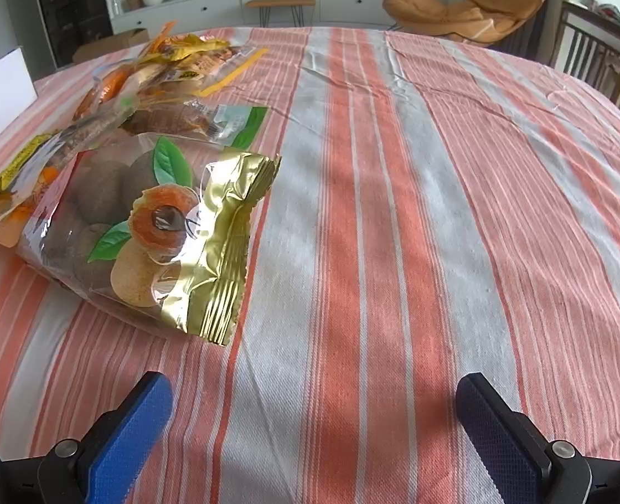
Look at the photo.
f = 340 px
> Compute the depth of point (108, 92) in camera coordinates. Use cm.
22.4cm
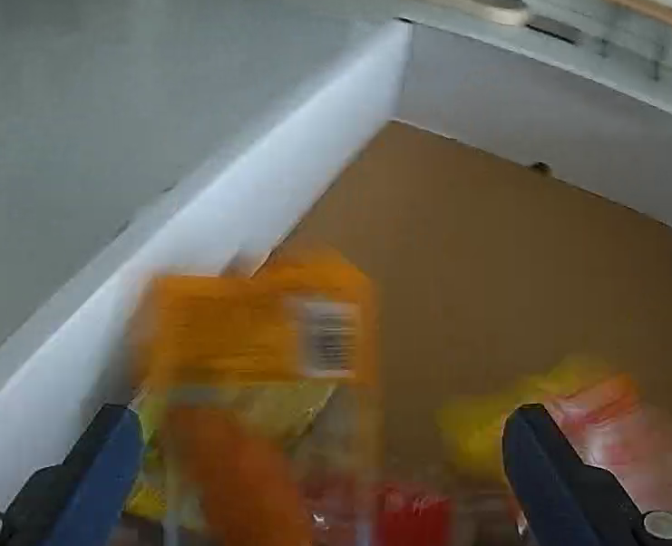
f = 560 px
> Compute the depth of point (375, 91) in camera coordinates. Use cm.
43.1cm
